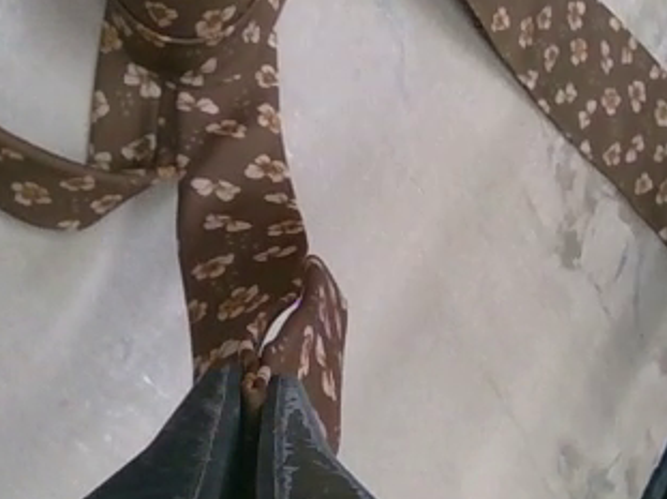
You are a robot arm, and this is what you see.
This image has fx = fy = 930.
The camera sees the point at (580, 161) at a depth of 38.9 cm.
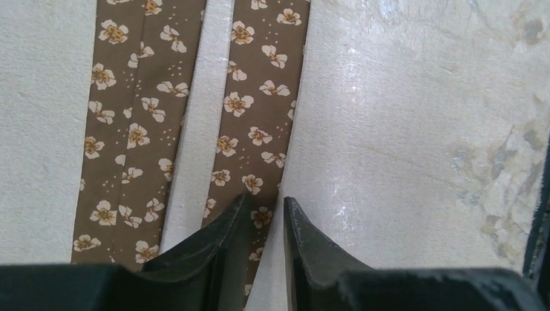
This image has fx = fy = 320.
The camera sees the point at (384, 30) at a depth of 15.3 cm.
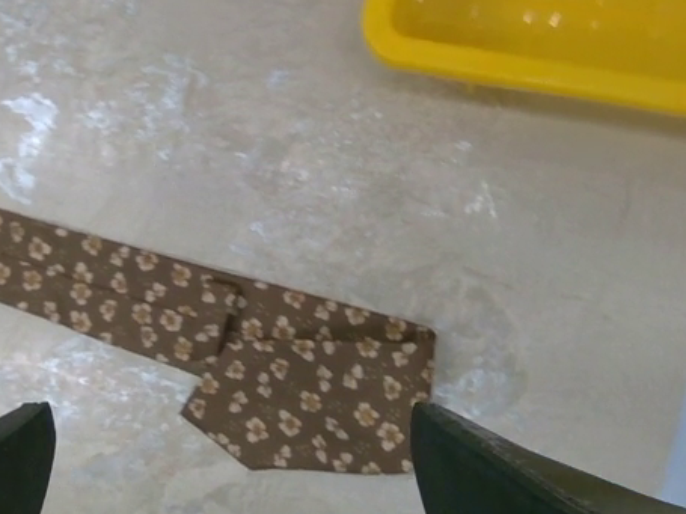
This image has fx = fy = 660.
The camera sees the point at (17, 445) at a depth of 11.2 cm.
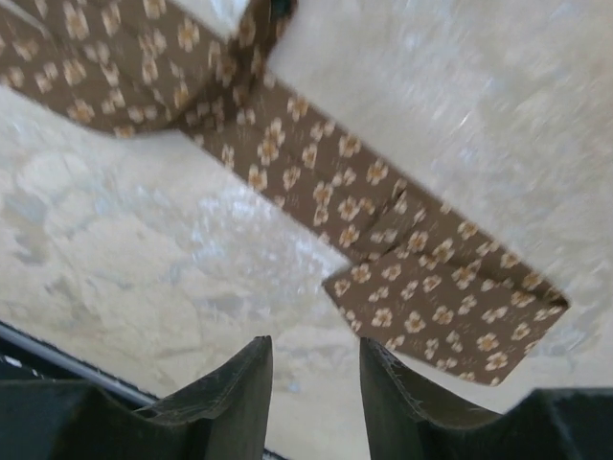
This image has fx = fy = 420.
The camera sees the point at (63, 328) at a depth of 27.5 cm.
